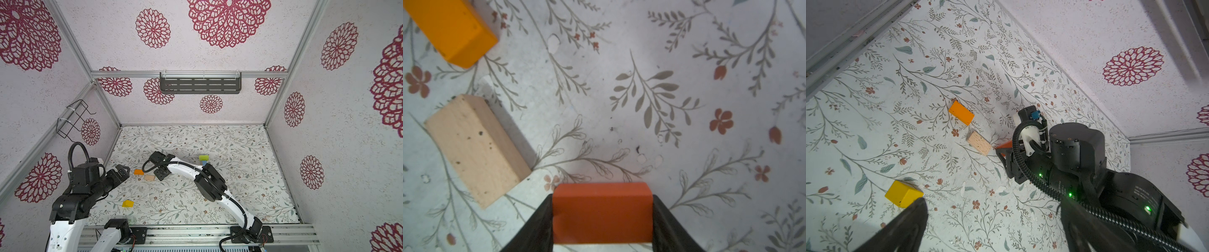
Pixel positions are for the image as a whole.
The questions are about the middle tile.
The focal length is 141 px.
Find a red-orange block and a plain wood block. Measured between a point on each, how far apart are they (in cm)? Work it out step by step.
Red-orange block: pixel (602, 213), depth ≈ 8.2 cm
Plain wood block: pixel (474, 148), depth ≈ 8.1 cm
Offset in the image plane ≈ 8.2 cm
Depth offset = 8.2 - 8.1 = 0.1 cm
Straight-line distance = √(offset in the image plane² + depth offset²) = √(8.2² + 0.1²) = 8.2 cm
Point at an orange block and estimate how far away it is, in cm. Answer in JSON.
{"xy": [449, 28], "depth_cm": 7.9}
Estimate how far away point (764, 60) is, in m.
0.10
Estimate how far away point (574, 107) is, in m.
0.10
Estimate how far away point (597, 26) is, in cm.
9.4
